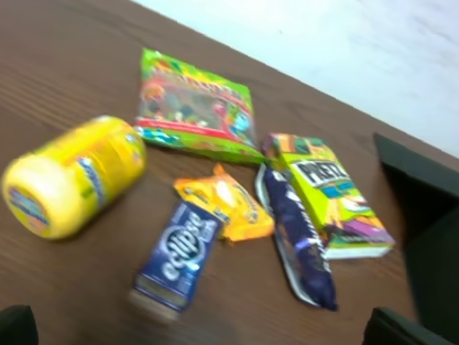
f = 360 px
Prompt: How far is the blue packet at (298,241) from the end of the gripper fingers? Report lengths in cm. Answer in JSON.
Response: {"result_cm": 22.4}

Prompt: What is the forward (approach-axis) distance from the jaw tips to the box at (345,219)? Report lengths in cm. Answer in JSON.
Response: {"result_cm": 21.2}

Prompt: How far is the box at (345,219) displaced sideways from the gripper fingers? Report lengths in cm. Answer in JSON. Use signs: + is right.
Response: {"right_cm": 13.4}

